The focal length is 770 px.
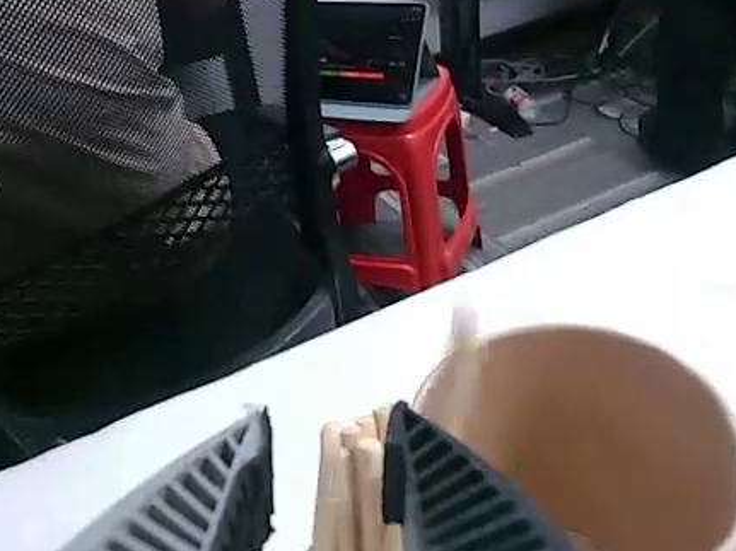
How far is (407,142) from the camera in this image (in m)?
1.014

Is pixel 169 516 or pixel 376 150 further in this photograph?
pixel 376 150

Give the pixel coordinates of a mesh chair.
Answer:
(29, 161)

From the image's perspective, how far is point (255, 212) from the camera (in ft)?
2.431

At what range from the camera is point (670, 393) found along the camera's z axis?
0.197 meters

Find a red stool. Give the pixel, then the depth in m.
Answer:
(412,161), 1.031 m

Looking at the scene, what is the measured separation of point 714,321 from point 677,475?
0.862 feet

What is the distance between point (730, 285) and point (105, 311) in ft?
1.699

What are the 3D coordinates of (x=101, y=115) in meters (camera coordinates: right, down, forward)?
(-0.215, -0.130, 0.612)

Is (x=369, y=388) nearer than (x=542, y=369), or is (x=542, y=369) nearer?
(x=542, y=369)

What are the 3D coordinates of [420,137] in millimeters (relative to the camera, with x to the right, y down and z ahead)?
(69, -182, 1027)

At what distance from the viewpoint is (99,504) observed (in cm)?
37.7

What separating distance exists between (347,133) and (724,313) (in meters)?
0.668

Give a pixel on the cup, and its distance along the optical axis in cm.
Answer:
[591,452], 22.3 cm

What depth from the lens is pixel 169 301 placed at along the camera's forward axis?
0.729 m

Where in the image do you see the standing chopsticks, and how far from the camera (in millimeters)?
[350,526], 176 millimeters

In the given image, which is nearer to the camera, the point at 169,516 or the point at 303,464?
the point at 169,516

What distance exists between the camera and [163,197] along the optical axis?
2.260ft

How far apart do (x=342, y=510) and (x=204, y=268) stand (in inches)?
22.81

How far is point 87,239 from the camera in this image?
2.218 ft

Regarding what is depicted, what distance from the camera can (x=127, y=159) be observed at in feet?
2.123
